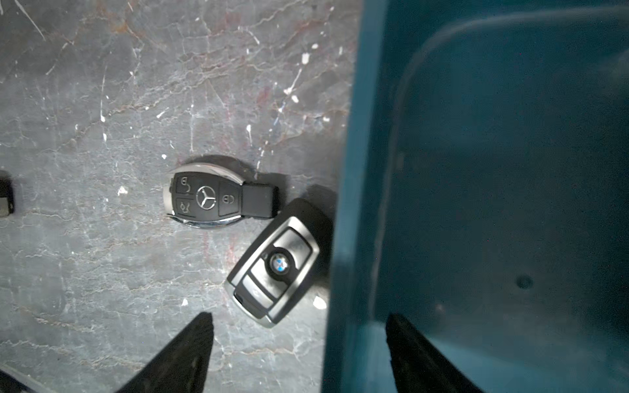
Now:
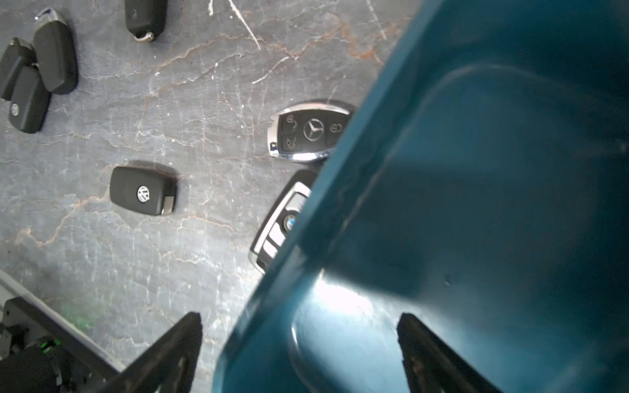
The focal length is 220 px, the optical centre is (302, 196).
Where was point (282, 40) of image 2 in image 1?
[58, 28]
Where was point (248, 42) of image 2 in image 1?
[34, 36]
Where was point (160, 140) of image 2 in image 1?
out of view
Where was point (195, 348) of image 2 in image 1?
on the gripper
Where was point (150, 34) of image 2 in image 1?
out of view
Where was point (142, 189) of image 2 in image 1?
out of view
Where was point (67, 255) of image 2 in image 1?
out of view
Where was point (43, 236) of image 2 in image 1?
out of view
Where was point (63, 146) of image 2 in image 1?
out of view
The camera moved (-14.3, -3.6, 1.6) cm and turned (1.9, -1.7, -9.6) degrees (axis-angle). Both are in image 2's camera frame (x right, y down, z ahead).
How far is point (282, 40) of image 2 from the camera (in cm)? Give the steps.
Same point in image 1: (58, 28)
Lens distortion: small, but non-square pixels can throw off triangulation
Depth ~ 15.9 cm
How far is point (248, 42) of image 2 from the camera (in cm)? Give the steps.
Same point in image 1: (34, 36)
Lens distortion: small, but non-square pixels can throw off triangulation
Depth ~ 16.8 cm
